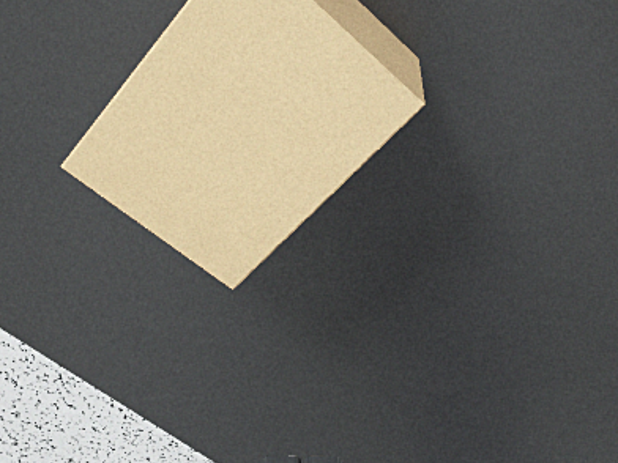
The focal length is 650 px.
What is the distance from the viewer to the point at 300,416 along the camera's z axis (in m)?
0.353

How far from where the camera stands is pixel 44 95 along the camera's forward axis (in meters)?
0.273

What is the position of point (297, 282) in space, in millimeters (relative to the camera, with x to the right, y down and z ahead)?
(-5, 24, 308)

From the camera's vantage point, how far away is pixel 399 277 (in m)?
0.300

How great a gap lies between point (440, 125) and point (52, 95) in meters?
0.158

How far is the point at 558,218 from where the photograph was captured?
27.5cm

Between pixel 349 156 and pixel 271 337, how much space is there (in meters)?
0.141

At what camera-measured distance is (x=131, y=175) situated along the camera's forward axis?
0.226 m

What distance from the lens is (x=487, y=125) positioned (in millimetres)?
257

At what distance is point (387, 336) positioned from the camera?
319mm

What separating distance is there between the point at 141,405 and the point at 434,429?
0.517 ft

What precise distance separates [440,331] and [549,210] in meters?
0.081

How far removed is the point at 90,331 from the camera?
1.104ft

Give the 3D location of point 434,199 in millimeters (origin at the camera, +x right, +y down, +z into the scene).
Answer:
(55, -14, 277)
